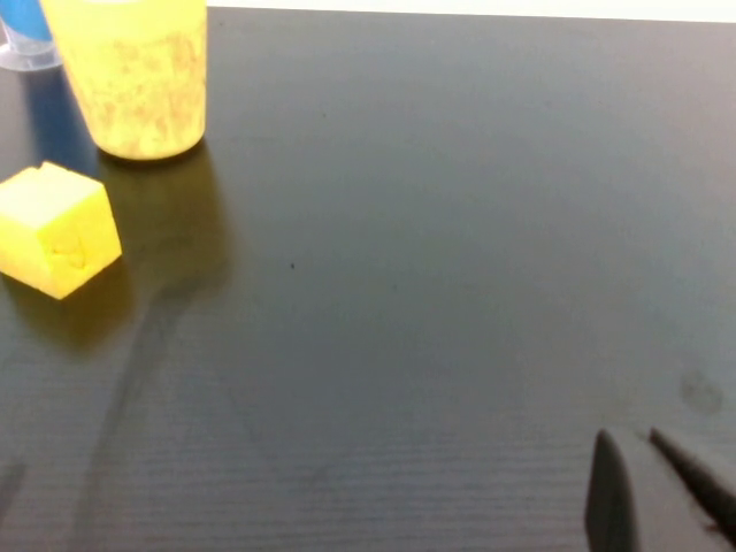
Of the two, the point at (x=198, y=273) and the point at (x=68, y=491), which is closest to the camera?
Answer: point at (x=68, y=491)
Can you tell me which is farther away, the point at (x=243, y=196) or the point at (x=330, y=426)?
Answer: point at (x=243, y=196)
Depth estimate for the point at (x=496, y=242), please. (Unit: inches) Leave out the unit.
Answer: 12.6
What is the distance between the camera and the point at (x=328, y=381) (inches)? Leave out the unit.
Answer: 9.9
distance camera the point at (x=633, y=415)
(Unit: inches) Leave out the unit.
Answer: 9.6
